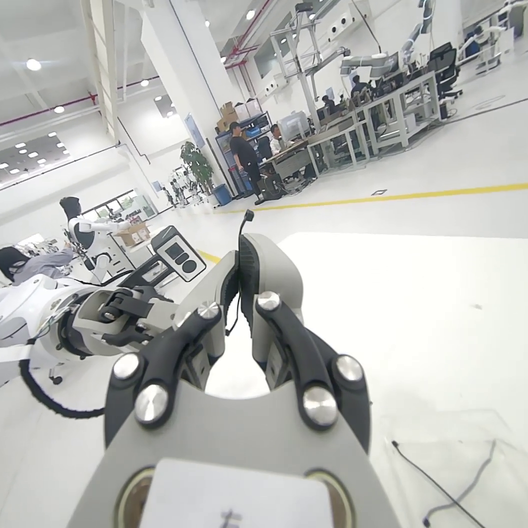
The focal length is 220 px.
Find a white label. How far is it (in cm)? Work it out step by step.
Pixel: (187, 494)
Edge pixels: (149, 493), (328, 493)
Apparent size = 328 - 149 = 179 px
True size: about 3.5 cm
Depth = focal length * true size / apparent size = 220 * 3.5 / 179 = 4.3 cm
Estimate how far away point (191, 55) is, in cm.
403.2
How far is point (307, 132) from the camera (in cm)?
401.6
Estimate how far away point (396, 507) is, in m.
0.19
